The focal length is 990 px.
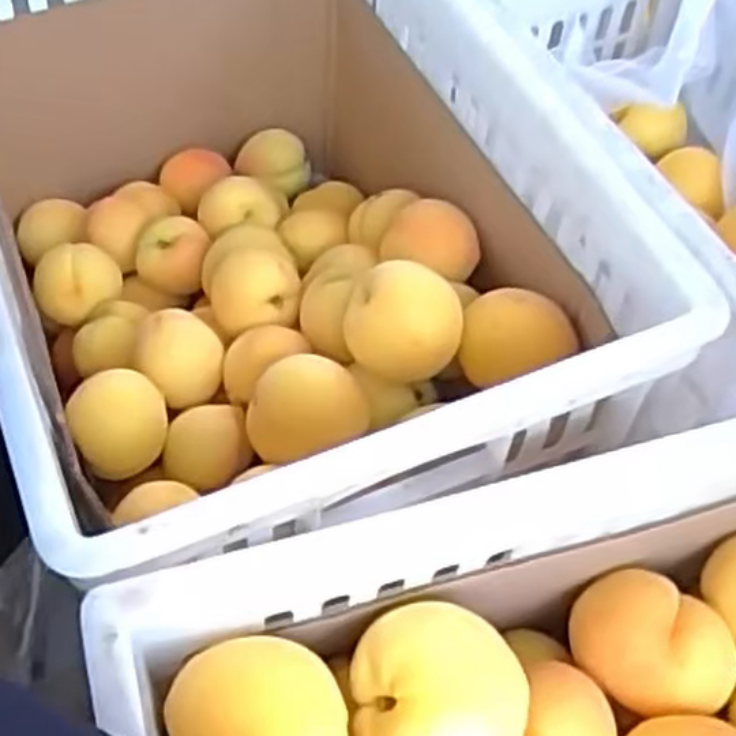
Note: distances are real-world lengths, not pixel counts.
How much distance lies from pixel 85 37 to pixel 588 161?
1.404 feet

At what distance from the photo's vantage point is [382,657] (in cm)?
45.6

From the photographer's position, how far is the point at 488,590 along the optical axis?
1.652 feet

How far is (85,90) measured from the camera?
31.67 inches

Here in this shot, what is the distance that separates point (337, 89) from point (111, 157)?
210mm

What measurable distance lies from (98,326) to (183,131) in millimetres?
250

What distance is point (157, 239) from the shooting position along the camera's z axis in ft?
2.476

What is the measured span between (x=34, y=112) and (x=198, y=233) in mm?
196

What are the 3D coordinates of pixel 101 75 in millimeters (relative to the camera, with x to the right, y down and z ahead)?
(-222, -243, 798)

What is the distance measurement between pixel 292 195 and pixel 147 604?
54.9 cm

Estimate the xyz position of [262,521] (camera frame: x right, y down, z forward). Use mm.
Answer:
(-49, 68, 448)

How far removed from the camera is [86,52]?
30.42 inches

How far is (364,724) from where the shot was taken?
0.459 m

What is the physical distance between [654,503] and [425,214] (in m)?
0.286

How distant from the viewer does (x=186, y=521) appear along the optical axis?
1.406 ft

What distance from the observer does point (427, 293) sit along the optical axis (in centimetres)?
59.5

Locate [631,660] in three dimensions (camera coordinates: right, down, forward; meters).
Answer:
(0.128, 0.143, 0.511)

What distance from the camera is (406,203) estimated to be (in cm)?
70.9
